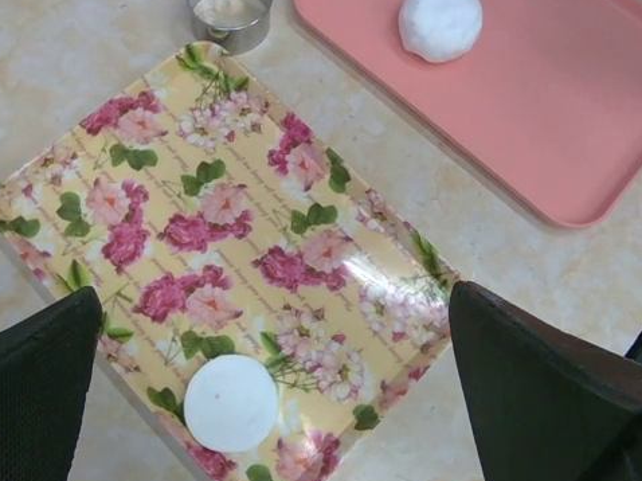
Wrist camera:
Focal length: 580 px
<question>If this picture were projected onto a translucent screen, which side would the floral tray at 187,207 be on for someone watching from behind it: right or left?</question>
<answer>Right.</answer>
<question>If this photo were flipped vertically, would the dough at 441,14 appear on the right or left side of the gripper?</question>
<answer>Right.</answer>
<question>If this photo were placed immediately to the right of another photo, would the pink board at 563,100 be closer to the join than to this photo's outer edge?</question>
<answer>No.</answer>
